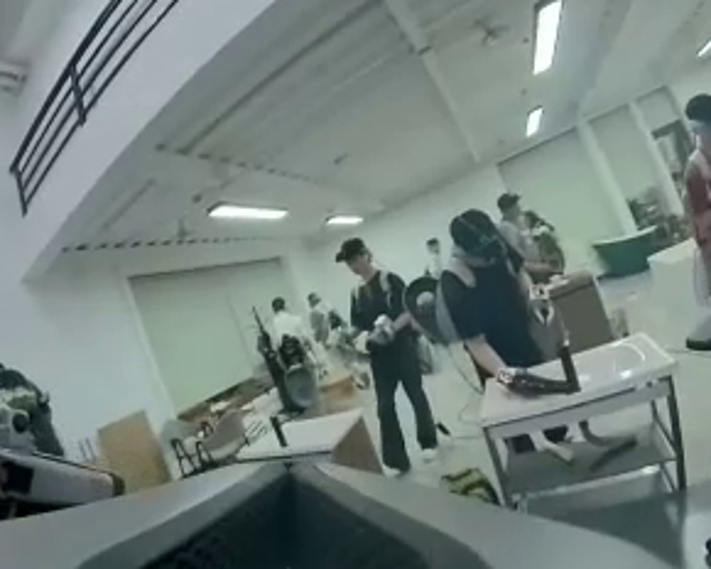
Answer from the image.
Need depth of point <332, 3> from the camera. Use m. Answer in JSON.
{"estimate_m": 1.721}
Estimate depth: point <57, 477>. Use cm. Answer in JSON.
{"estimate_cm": 19.3}
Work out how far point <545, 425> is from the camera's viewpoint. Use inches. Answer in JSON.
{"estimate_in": 48.2}
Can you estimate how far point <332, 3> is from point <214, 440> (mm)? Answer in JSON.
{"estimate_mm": 3432}
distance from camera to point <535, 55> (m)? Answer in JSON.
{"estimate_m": 2.588}
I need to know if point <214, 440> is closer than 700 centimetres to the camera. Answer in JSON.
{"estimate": true}
